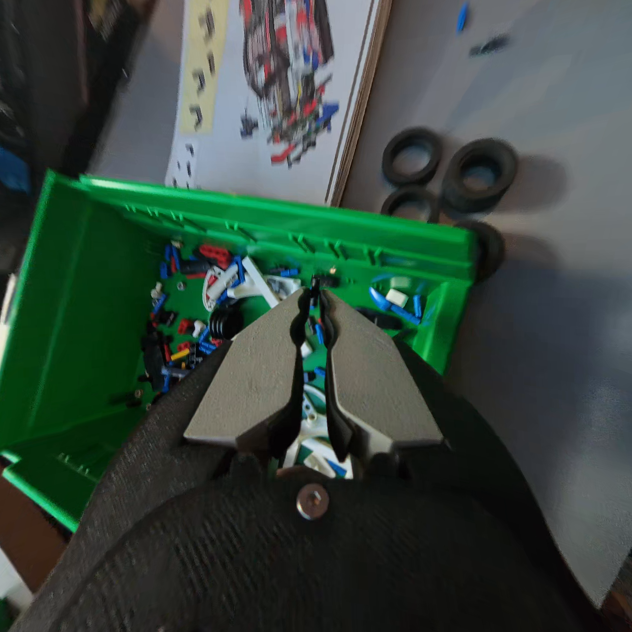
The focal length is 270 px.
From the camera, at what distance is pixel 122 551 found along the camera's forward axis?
4.4 cm

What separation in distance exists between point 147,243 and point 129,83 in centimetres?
22.4

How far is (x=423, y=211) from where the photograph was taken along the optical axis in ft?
0.687

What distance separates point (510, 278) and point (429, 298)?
60mm

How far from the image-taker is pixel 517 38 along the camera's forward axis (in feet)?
0.650

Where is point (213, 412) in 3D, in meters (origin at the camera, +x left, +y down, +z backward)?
(0.027, 0.026, -0.070)

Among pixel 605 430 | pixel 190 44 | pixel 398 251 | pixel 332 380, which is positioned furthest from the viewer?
pixel 190 44

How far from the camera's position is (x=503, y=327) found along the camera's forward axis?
0.620ft

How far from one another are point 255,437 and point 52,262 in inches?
9.56

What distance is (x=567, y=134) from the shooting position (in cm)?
18.5

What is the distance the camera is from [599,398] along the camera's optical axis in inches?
6.69

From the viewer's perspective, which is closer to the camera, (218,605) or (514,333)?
(218,605)

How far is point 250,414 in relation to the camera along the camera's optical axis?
0.070 meters

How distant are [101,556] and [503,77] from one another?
322mm

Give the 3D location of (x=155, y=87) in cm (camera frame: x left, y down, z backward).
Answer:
(18.6, -26.4, -30.6)

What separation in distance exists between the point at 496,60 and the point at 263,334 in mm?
275

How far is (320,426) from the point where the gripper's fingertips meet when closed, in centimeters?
12.0

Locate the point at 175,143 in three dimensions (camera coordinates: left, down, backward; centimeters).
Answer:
(14.7, -18.0, -27.7)

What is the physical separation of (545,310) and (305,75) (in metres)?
0.258

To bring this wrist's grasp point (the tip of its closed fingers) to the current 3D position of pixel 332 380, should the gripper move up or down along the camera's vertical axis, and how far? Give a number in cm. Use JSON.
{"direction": "down", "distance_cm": 3.4}

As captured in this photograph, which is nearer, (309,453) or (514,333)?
(514,333)

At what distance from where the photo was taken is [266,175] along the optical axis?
236mm

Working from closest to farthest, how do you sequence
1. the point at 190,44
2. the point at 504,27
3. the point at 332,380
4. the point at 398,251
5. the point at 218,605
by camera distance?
1. the point at 218,605
2. the point at 332,380
3. the point at 398,251
4. the point at 504,27
5. the point at 190,44

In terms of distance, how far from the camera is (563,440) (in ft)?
0.570

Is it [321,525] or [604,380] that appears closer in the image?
[321,525]

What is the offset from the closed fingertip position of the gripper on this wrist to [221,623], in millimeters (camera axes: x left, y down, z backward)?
(13, 58, 115)

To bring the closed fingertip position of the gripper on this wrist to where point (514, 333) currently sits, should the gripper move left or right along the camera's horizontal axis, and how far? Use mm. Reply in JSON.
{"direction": "right", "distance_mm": 140}
